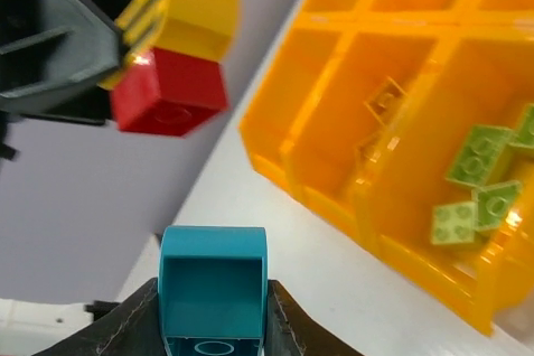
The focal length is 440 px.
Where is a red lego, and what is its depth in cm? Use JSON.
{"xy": [170, 91], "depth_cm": 14.8}
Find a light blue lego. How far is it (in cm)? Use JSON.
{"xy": [213, 267], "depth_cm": 13.5}
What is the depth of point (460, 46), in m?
0.308
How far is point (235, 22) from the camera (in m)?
0.158
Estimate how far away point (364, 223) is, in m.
0.356
